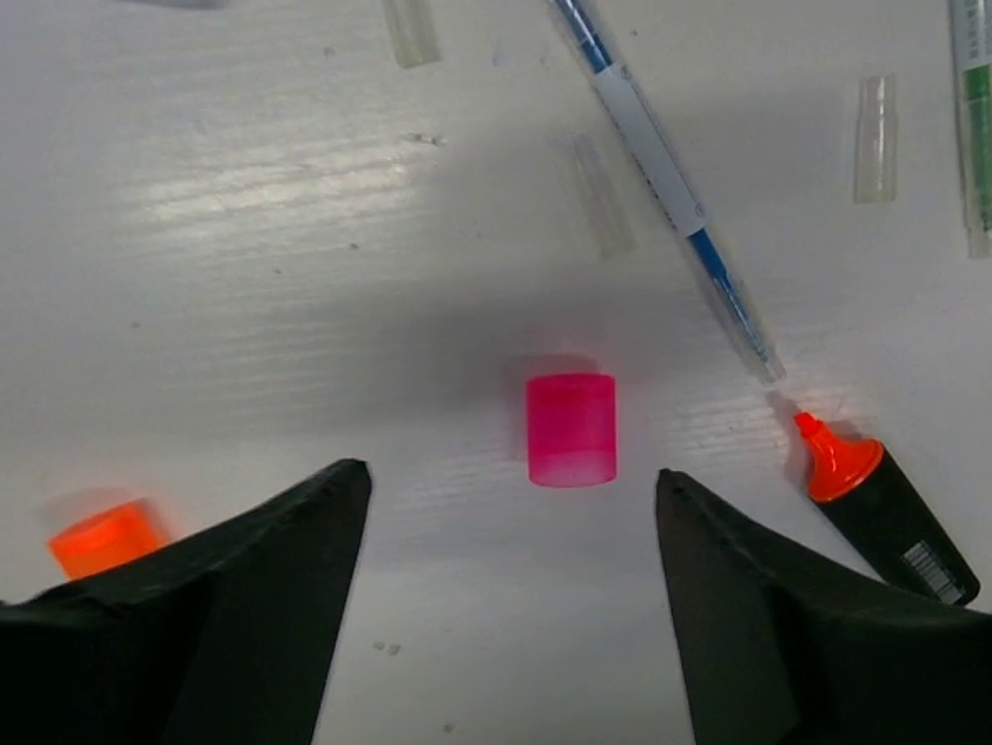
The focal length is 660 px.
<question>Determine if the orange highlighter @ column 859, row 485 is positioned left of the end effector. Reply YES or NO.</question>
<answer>NO</answer>
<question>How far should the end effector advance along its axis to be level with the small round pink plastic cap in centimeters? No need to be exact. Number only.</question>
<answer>4</answer>
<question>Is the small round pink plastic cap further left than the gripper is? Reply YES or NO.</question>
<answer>NO</answer>
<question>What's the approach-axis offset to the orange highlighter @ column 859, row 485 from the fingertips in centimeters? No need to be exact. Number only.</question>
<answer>3</answer>
